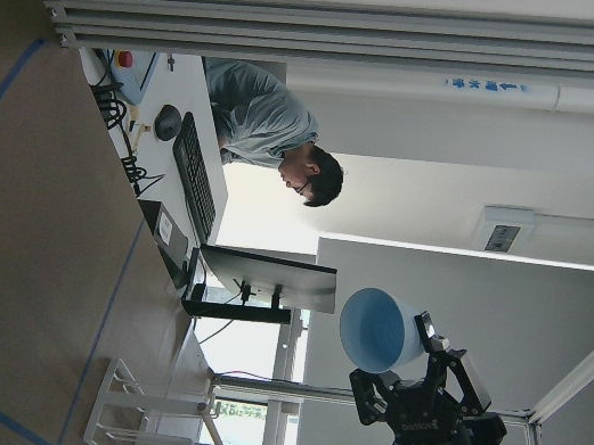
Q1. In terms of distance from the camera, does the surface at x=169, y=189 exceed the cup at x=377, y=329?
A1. Yes.

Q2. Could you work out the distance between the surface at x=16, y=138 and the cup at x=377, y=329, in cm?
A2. The distance is about 44.9 cm.

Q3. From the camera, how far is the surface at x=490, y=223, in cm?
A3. Looks like 268.2 cm.

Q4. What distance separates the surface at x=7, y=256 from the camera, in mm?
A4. 574 mm, roughly.

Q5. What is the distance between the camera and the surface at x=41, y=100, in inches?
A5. I'd say 23.8 in.

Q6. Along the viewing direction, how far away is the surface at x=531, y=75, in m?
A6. Its depth is about 0.569 m.

